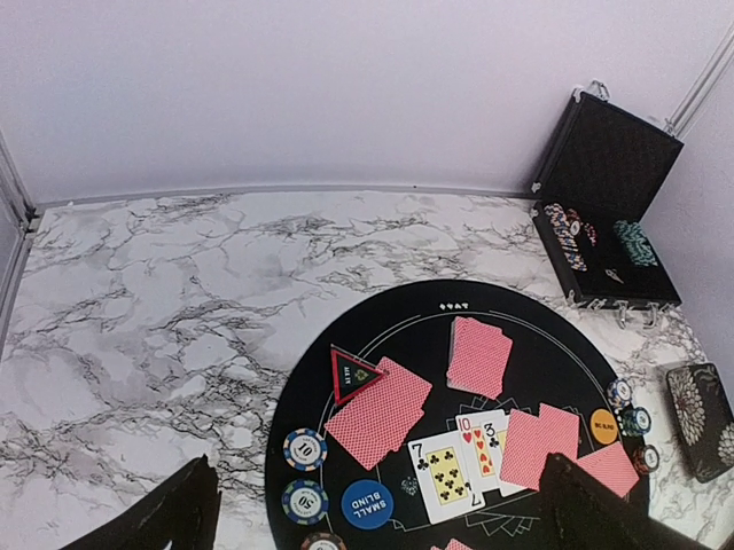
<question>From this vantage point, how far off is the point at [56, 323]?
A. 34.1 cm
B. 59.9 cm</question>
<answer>A</answer>
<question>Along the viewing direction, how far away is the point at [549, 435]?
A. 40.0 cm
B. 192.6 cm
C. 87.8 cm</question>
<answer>A</answer>
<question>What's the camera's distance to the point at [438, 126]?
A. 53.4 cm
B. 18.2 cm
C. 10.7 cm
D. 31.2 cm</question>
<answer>A</answer>
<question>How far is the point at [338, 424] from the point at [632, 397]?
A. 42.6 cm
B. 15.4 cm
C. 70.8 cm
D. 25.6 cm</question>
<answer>A</answer>
